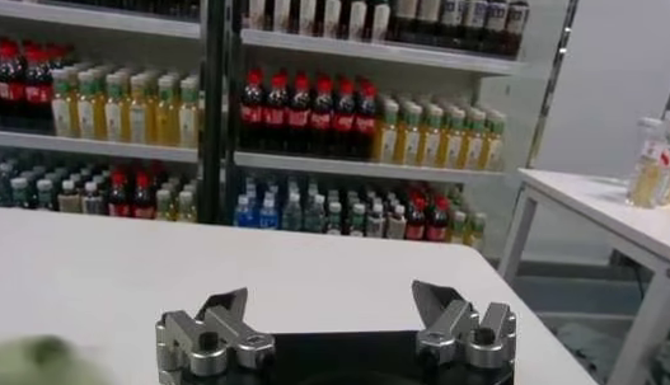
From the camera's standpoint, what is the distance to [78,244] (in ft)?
1.660

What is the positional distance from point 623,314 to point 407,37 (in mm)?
1736

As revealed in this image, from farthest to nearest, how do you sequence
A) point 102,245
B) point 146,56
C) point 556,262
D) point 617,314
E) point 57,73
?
point 556,262
point 617,314
point 146,56
point 57,73
point 102,245

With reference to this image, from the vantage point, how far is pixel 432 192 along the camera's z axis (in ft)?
5.034

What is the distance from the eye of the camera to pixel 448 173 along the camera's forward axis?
1.369 meters

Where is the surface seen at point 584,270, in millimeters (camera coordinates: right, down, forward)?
(1354, 422, 2307)

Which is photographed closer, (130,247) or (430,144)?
(130,247)

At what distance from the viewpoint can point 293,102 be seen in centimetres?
129.3

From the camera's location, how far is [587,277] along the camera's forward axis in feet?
7.614

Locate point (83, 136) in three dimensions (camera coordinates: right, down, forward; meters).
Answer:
(-0.758, -0.168, 1.244)

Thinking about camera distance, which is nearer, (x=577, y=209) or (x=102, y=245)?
(x=102, y=245)

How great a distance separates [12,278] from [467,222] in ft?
4.315

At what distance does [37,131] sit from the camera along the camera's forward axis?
1219mm

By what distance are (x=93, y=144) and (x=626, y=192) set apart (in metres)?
1.483

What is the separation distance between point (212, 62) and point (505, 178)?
3.187 ft

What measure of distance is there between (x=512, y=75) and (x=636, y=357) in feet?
3.056

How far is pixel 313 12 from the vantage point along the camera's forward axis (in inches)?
49.10

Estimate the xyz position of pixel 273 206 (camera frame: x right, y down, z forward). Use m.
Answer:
(-0.200, 0.046, 1.372)

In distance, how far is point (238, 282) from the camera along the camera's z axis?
1.564 feet

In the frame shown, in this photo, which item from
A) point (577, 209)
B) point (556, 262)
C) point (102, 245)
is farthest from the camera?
point (556, 262)

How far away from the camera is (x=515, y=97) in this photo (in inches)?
54.69

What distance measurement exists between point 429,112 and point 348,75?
15.28 inches
